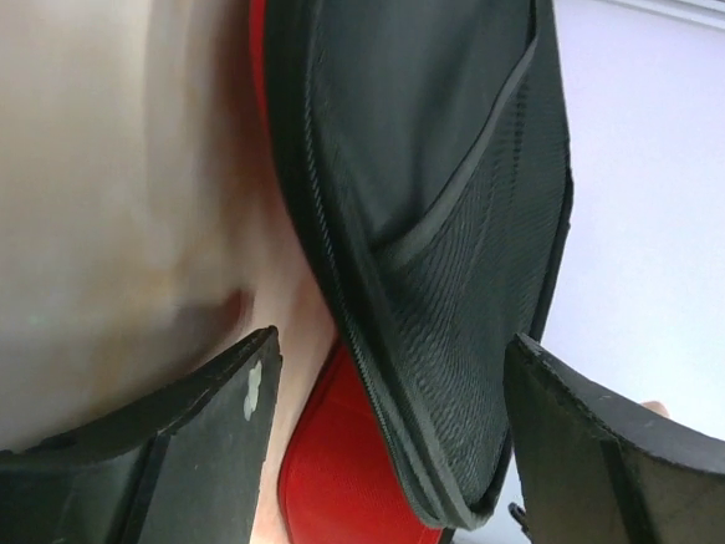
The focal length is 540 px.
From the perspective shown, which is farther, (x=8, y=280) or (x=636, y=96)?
(x=636, y=96)

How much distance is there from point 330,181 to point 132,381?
56 millimetres

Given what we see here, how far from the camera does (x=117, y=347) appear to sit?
10.0 centimetres

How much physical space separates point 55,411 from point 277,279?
8.8cm

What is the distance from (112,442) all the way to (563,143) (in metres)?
0.30

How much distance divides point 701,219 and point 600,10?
0.34 metres

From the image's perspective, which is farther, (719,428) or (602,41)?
(719,428)

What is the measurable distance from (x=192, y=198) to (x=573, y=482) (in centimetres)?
8.8

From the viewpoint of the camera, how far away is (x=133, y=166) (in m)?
0.09

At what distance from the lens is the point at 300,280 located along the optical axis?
19.6cm

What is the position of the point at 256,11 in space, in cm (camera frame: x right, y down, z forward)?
(-1.9, -4.6, 9.6)

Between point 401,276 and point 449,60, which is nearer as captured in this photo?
point 401,276

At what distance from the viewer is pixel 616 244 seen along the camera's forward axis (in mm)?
816

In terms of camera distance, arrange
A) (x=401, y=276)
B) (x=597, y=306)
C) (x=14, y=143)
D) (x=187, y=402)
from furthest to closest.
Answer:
(x=597, y=306) > (x=401, y=276) > (x=187, y=402) > (x=14, y=143)

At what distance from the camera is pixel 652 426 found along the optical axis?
82 mm

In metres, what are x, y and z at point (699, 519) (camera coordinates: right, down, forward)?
(0.034, 0.025, 0.053)

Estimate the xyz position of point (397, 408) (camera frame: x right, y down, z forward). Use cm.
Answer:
(1.0, 3.9, 15.3)

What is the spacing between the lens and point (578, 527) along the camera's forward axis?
0.09 metres

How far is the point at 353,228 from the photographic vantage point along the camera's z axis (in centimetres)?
11.6

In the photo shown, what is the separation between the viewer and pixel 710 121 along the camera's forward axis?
0.72m

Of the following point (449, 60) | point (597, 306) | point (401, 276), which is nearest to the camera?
point (401, 276)

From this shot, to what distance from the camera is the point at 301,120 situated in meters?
0.10
